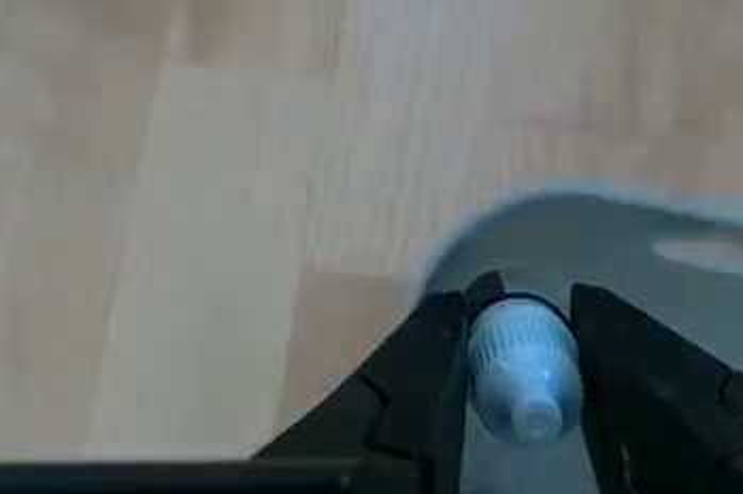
- Estimate the white-capped dropper bottle at pixel <520, 371>'s real width, not how big it looks in the image. [centimetres] Reply in plain English.
- Approximately 1.3 cm.
- Give me the range from the camera to the white-capped dropper bottle at pixel <520, 371>. [centimetres] Reply in plain English.
- 8.2 cm.
